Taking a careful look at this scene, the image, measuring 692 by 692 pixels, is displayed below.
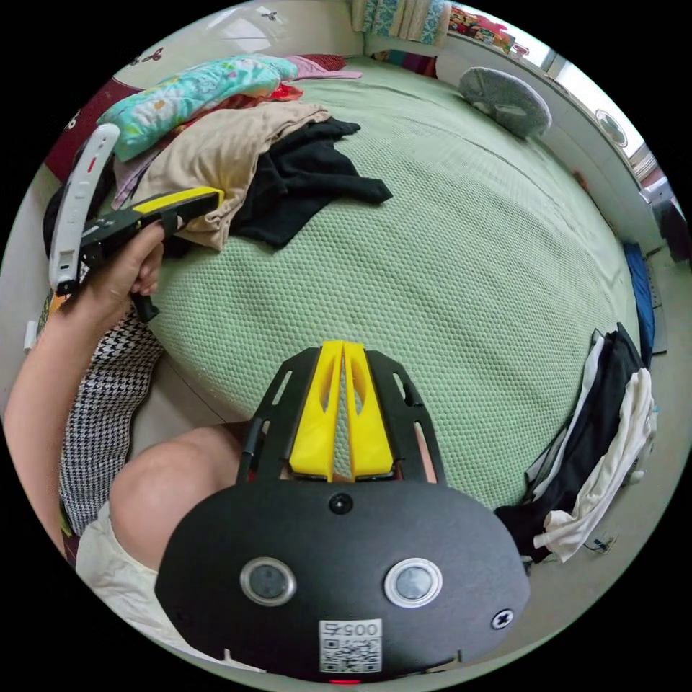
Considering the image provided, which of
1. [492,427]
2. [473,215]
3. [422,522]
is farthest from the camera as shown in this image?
[473,215]

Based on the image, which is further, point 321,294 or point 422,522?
point 321,294

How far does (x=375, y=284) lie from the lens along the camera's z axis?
0.212 meters

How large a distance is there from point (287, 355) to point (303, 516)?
6.97 inches

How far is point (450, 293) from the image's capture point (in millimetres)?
214

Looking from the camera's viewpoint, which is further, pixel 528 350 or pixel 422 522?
pixel 528 350

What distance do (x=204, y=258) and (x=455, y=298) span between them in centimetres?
32.6

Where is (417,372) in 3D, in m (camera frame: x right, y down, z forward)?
(0.073, 0.023, 0.204)

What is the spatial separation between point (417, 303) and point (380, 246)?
0.259 feet

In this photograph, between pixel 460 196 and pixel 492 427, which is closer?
pixel 492 427

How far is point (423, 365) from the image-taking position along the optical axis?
0.205 m

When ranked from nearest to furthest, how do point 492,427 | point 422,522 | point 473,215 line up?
point 422,522 < point 492,427 < point 473,215

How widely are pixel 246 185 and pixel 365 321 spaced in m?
0.229

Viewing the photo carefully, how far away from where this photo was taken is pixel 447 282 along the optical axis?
215 mm

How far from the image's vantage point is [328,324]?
0.206 metres

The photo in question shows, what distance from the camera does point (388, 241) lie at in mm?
214

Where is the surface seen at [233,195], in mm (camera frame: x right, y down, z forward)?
(-143, -193, 183)

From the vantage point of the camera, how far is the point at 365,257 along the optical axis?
212 millimetres

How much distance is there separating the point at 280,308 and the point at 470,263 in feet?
0.793

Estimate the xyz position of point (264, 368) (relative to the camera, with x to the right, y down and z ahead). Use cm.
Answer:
(-9.0, 2.0, 20.6)

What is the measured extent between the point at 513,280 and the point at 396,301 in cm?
18.7

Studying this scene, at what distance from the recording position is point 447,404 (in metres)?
0.199

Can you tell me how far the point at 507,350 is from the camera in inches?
8.12
